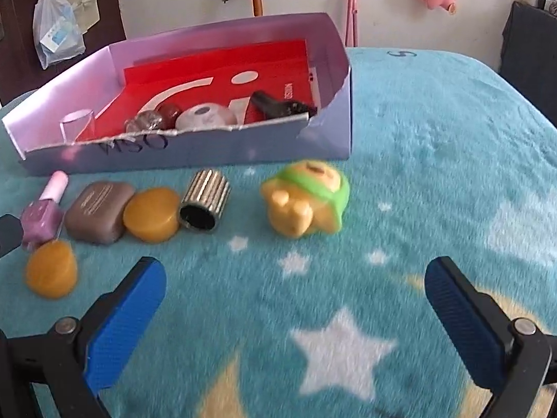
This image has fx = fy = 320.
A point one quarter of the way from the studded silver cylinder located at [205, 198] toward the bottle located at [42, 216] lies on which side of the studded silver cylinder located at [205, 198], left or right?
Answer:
left
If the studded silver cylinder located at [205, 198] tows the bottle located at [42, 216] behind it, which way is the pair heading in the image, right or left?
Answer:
right
